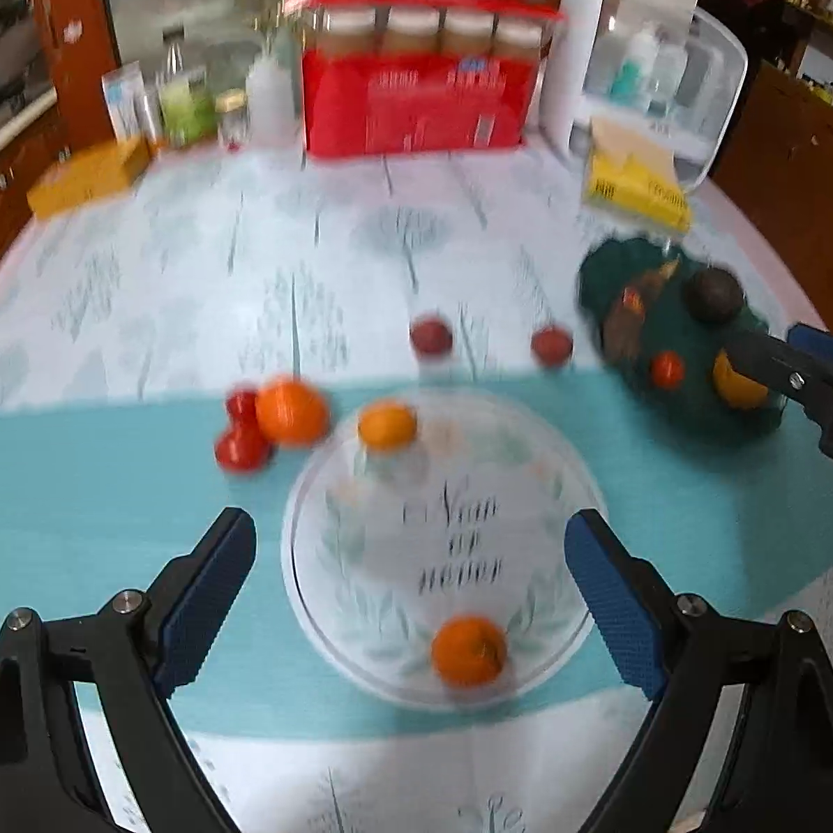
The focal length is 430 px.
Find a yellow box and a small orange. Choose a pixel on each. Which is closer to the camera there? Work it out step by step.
Yellow box: at (87, 177), depth ≈ 39.7 cm
Small orange: at (386, 425), depth ≈ 25.2 cm
Comparison: 25.2 < 39.7
Closer: small orange
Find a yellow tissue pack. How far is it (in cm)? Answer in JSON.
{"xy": [638, 188], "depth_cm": 39.0}
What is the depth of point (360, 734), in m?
0.180
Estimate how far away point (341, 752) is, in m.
0.173
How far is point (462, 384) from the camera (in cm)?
30.0
